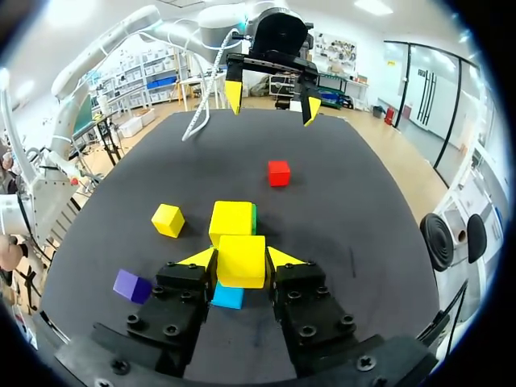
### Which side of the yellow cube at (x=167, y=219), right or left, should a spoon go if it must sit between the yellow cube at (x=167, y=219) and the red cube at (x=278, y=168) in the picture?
Right

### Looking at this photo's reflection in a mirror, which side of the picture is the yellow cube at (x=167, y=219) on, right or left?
Right

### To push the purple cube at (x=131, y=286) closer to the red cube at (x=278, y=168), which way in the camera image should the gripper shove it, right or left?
Right

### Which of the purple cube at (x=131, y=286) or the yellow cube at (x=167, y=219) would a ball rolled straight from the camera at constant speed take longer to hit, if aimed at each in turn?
The yellow cube

